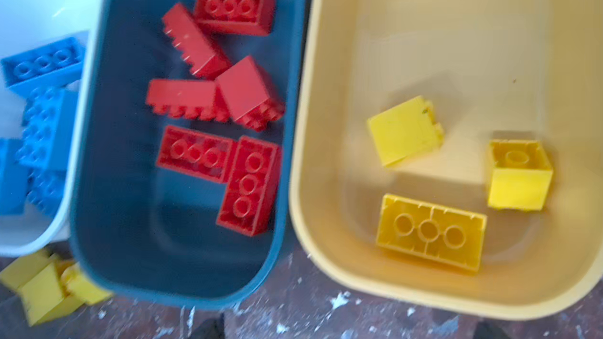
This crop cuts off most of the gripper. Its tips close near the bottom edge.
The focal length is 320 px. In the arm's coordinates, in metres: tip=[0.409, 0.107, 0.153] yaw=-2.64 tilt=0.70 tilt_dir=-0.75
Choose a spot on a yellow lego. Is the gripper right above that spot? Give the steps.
Yellow lego: at (427, 230)
Spot straight below the gripper: (384, 283)
Offset right in the image ≈ 0.022 m
Offset up in the image ≈ 0.024 m
Image right, in the arm's axes = (cos(yaw), sin(yaw)) = (cos(-2.64), sin(-2.64)) = (-0.877, -0.481)
Image up, in the arm's axes = (-sin(yaw), cos(yaw)) = (0.481, -0.877)
Move = offset right × image right + offset up × image up = 0.022 × (-0.877, -0.481) + 0.024 × (0.481, -0.877) = (-0.008, -0.032) m
New position = tip + move = (0.409, 0.107) + (-0.008, -0.032) = (0.401, 0.075) m
Length of the move = √((-0.008)² + (-0.032)²) = 0.033 m
Lined up (within 0.02 m)? 0.033 ≥ 0.02, so no
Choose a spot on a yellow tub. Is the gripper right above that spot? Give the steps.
Yellow tub: at (468, 5)
Spot straight below the gripper: (384, 283)
Offset right in the image ≈ 0.059 m
Offset up in the image ≈ 0.178 m
Image right, in the arm's axes = (cos(yaw), sin(yaw)) = (cos(-2.64), sin(-2.64)) = (-0.877, -0.481)
Image up, in the arm's axes = (-sin(yaw), cos(yaw)) = (0.481, -0.877)
Move = offset right × image right + offset up × image up = 0.059 × (-0.877, -0.481) + 0.178 × (0.481, -0.877) = (0.034, -0.184) m
New position = tip + move = (0.409, 0.107) + (0.034, -0.184) = (0.443, -0.077) m
Length of the move = √(0.034² + (-0.184)²) = 0.187 m
Lined up (within 0.02 m)? 0.187 ≥ 0.02, so no
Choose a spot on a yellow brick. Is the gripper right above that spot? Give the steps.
Yellow brick: at (519, 163)
Spot straight below the gripper: (384, 283)
Offset right in the image ≈ 0.080 m
Offset up in the image ≈ 0.063 m
Image right, in the arm's axes = (cos(yaw), sin(yaw)) = (cos(-2.64), sin(-2.64)) = (-0.877, -0.481)
Image up, in the arm's axes = (-sin(yaw), cos(yaw)) = (0.481, -0.877)
Move = offset right × image right + offset up × image up = 0.080 × (-0.877, -0.481) + 0.063 × (0.481, -0.877) = (-0.040, -0.094) m
New position = tip + move = (0.409, 0.107) + (-0.040, -0.094) = (0.369, 0.013) m
Length of the move = √((-0.040)² + (-0.094)²) = 0.102 m
Lined up (within 0.02 m)? 0.102 ≥ 0.02, so no
